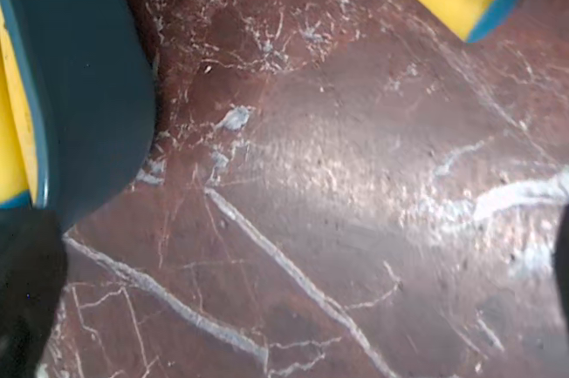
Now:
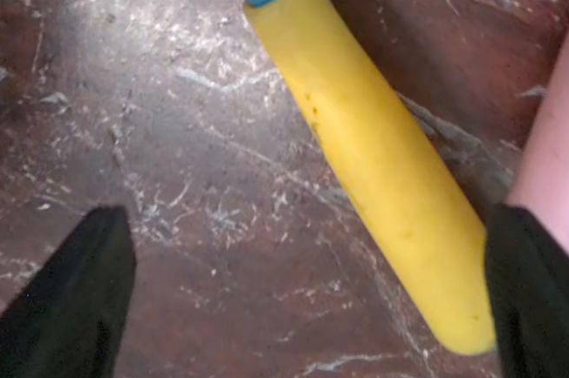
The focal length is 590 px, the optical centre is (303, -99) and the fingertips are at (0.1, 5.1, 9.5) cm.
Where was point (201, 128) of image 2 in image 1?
out of view
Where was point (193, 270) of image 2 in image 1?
[308, 92]
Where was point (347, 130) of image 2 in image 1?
out of view
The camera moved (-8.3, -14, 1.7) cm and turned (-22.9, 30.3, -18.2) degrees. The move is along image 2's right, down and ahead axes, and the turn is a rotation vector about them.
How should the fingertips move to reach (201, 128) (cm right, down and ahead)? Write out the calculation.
Same point in image 1: out of view, so can't triangulate
Depth ≈ 15.9 cm
Right of the camera ≈ -2.8 cm
Down from the camera ≈ 5.7 cm
From the fingertips = (right, down, depth) - fingertips = (-2.8, 5.7, 15.9) - (0.1, 5.1, 9.5) = (-2.9, 0.6, 6.4) cm
Would the fingertips close on that exact spot? no
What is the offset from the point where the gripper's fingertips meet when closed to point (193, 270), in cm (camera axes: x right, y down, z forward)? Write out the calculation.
Same point in image 1: (308, 92)
Lens distortion: small
Corrected for the turn = (308, 92) rotated by (22.9, -30.3, 18.2) degrees = (-57, -205)
Parallax in y = -205 - 270 = -475 px
Pixels from centre = -205 - (-99) = -106 px
Depth = (focal length * move down - pixels from centre * move ahead) / parallax = (590 * (-14) - (-106) * 1.7) / (-475) = (-8260 - (-180.2)) / (-475) = -8079.8 / (-475) = 17.0 cm
Right of the camera ≈ -3.2 cm
Down from the camera ≈ 10.0 cm
From the fingertips = (right, down, depth) - fingertips = (-3.2, 10.0, 17.0) - (0.1, 5.1, 9.5) = (-3.3, 4.9, 7.5) cm
Would the fingertips close on that exact spot? no
